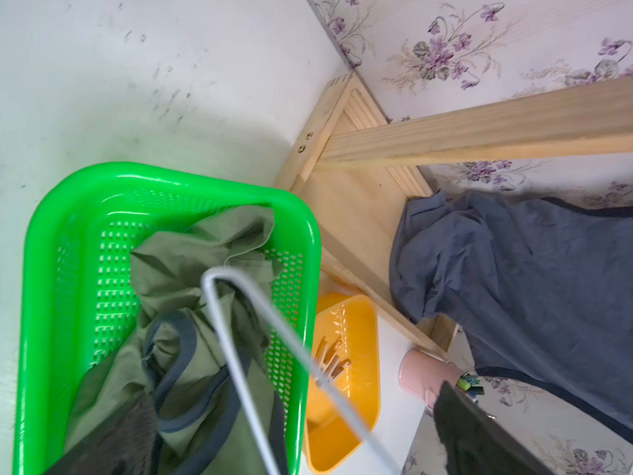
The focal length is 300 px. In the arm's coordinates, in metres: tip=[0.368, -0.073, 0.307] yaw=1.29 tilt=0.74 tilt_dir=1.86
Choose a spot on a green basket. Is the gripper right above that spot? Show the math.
Green basket: pixel (76, 266)
Spot straight below the gripper: (140, 270)
Gap right in the image: about -0.051 m
Gap up in the image: about 0.008 m
Image right, in the arm's axes = (cos(yaw), sin(yaw)) = (cos(1.29), sin(1.29)) = (0.277, 0.961)
Image up, in the arm's axes = (-sin(yaw), cos(yaw)) = (-0.961, 0.277)
Move = gap right * image right + gap up * image up = -0.051 * (0.277, 0.961) + 0.008 * (-0.961, 0.277) = (-0.022, -0.047) m
Target = tip + move = (0.368, -0.073) + (-0.022, -0.047) = (0.346, -0.120) m
Length of the move = sqrt((-0.022)^2 + (-0.047)^2) = 0.052 m
Lined up (within 0.02 m)? 0.052 >= 0.02, so no
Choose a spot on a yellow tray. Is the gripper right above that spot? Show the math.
Yellow tray: pixel (345, 320)
Spot straight below the gripper: (140, 270)
Gap right in the image: about 0.321 m
Gap up in the image: about -0.128 m
Image right, in the arm's axes = (cos(yaw), sin(yaw)) = (cos(1.29), sin(1.29)) = (0.277, 0.961)
Image up, in the arm's axes = (-sin(yaw), cos(yaw)) = (-0.961, 0.277)
Move = gap right * image right + gap up * image up = 0.321 * (0.277, 0.961) + (-0.128) * (-0.961, 0.277) = (0.212, 0.273) m
Target = tip + move = (0.368, -0.073) + (0.212, 0.273) = (0.580, 0.200) m
Length of the move = sqrt(0.212^2 + 0.273^2) = 0.346 m
Lined up (within 0.02 m)? 0.346 >= 0.02, so no
